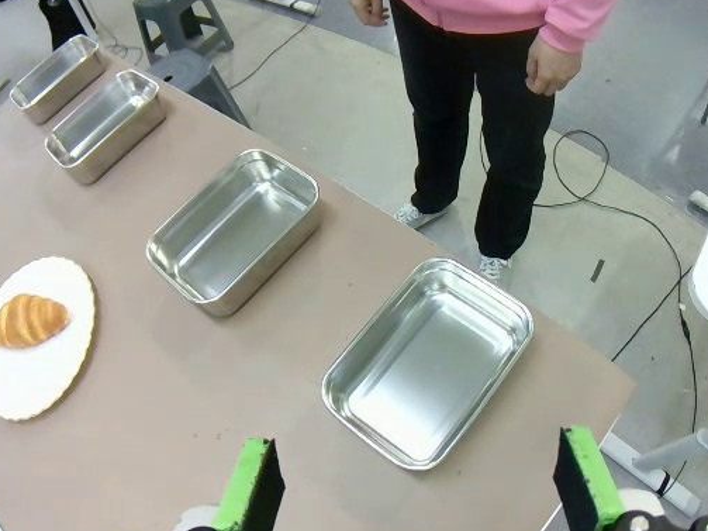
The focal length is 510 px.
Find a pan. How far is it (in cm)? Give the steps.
Location: (427, 358)
Edge pixels: (372, 317), (485, 405)
Size in pixels = sqrt((485 - 372)^2 + (405 - 317)^2) = 143 px
Real size ≈ 13.0 cm
Depth = focal length * real size / size in pixels = 510 * 13.0 / 143 = 46.4 cm
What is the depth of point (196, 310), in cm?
54.1
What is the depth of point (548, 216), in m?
1.636
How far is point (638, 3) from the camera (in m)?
2.209
